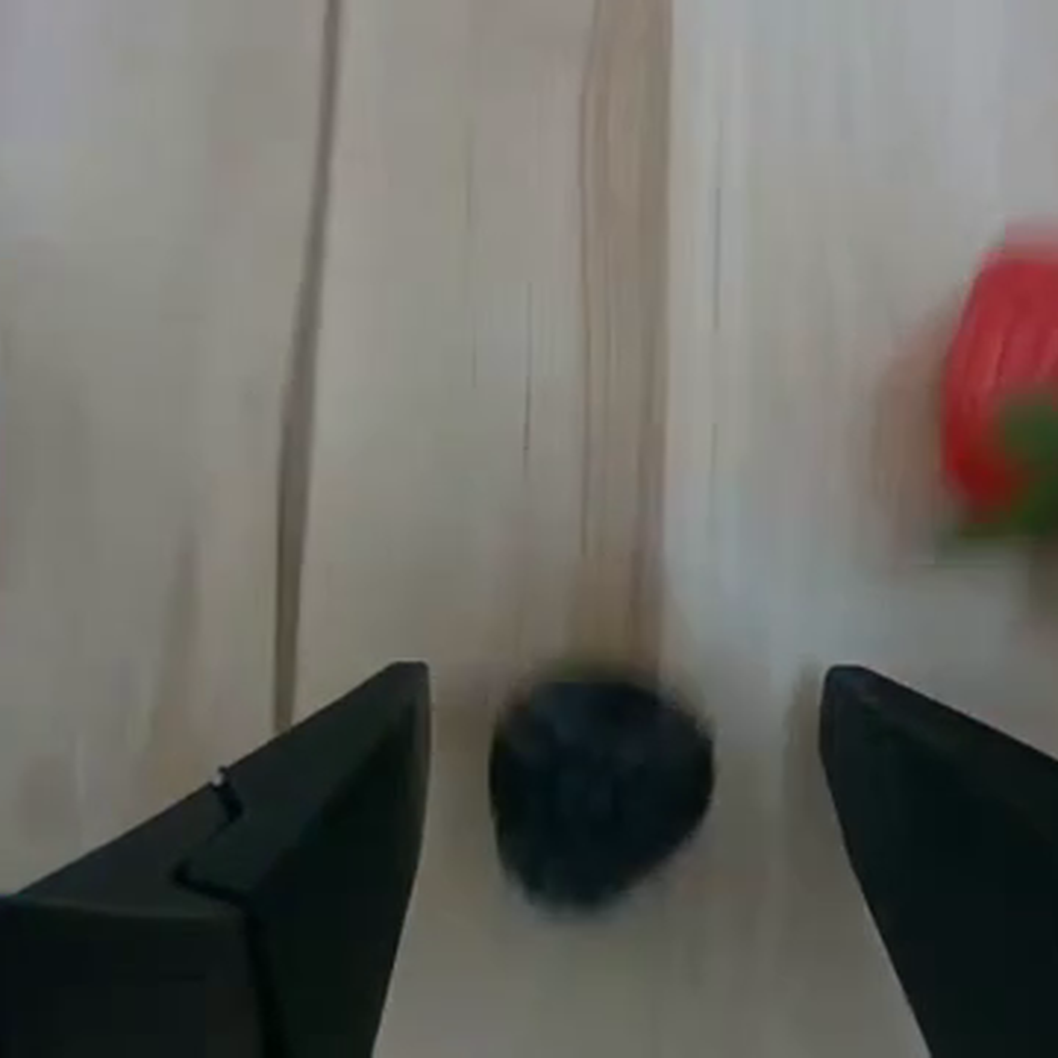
the dark berry, width
A rough figure will do.
-> 2 cm.
Where along the depth axis is the dark berry, counting from the camera?
A. 2 cm
B. 5 cm
C. 1 cm
D. 9 cm
-> D
